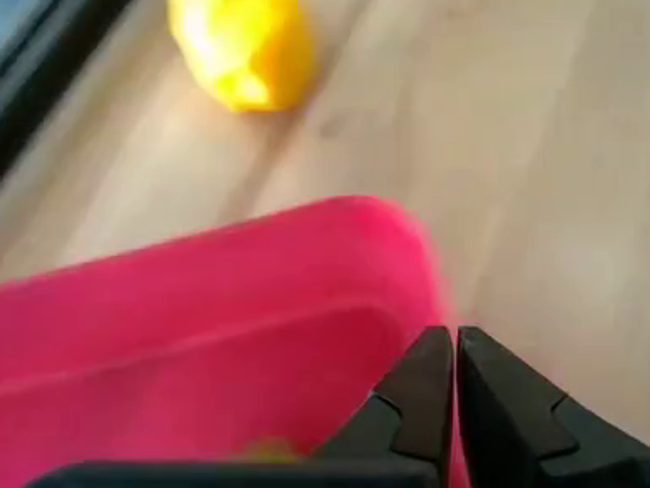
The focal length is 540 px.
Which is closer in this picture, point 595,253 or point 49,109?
point 595,253

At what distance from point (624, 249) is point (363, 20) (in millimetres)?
140

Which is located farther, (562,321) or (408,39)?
(408,39)

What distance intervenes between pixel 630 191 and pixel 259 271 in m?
0.136

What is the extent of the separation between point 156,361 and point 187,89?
0.110 m

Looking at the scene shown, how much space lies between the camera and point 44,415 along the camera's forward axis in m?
0.194

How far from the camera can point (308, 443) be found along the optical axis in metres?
0.176

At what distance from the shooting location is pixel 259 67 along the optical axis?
0.609 feet

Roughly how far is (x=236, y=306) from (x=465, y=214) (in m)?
0.087

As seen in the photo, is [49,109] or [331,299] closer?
[331,299]

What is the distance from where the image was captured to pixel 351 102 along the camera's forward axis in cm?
21.7

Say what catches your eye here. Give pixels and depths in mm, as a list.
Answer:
- lemon (243, 32): 183 mm

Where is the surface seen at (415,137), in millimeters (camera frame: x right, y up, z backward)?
(35, 41, -208)

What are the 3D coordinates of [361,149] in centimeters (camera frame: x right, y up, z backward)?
(1.5, 3.6, -21.0)

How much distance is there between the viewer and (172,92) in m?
0.232

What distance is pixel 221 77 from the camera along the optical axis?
7.47 inches

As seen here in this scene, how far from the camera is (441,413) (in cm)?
6.7

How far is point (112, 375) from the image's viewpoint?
195mm
